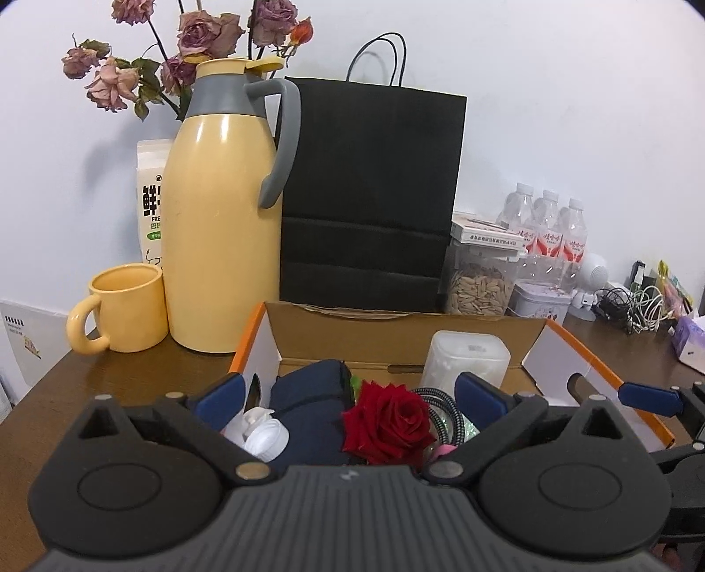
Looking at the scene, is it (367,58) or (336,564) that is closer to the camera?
(336,564)

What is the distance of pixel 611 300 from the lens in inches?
21.27

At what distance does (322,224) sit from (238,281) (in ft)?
0.539

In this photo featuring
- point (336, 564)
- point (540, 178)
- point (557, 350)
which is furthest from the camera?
point (540, 178)

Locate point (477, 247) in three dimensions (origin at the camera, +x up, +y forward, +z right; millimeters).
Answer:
(63, 418, 171)

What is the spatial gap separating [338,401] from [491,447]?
15.5 centimetres

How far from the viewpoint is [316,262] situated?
455 millimetres

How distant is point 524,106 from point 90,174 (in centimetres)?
85.8

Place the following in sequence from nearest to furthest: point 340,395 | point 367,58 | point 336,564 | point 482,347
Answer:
point 336,564 → point 340,395 → point 482,347 → point 367,58

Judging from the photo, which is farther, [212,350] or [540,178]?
[540,178]

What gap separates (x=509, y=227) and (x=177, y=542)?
0.580 m

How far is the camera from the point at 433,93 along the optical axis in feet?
1.206

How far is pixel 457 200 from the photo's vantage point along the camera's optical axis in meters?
0.536

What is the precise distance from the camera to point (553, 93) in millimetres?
452

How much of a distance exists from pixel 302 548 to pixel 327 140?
1.433ft

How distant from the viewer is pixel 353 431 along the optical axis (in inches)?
6.59

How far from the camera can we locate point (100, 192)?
50.3cm

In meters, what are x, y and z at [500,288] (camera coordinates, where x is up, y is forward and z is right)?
(0.008, 0.453, 0.221)

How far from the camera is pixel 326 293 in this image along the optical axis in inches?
18.40

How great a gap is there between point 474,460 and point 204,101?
347 millimetres

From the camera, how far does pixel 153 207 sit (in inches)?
13.99

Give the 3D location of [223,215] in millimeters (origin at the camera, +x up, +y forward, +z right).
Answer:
(73, 287, -119)

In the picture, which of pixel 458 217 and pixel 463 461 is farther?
pixel 458 217
